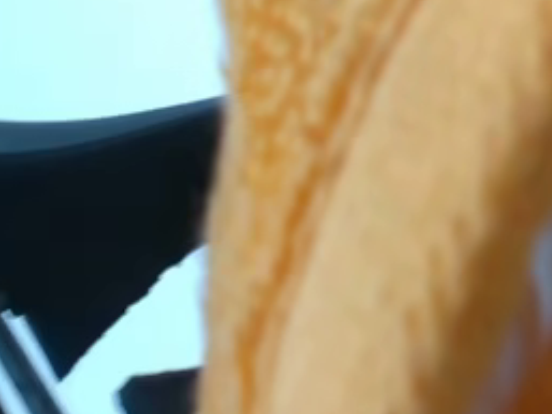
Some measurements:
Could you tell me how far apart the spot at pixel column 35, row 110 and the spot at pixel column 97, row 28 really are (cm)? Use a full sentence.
The estimated distance from the spot at pixel column 97, row 28 to the spot at pixel column 35, row 110 is 8 cm.
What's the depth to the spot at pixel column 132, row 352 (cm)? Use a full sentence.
In camera coordinates, the spot at pixel column 132, row 352 has a depth of 42 cm.
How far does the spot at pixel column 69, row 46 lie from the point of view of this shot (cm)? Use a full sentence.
The spot at pixel column 69, row 46 lies at roughly 39 cm from the camera.
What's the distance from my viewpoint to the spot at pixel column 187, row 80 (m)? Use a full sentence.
In this image, the depth of the spot at pixel column 187, row 80 is roughly 0.32 m.
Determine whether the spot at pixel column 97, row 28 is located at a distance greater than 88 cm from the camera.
No.
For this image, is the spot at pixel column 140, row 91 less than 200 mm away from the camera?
No.
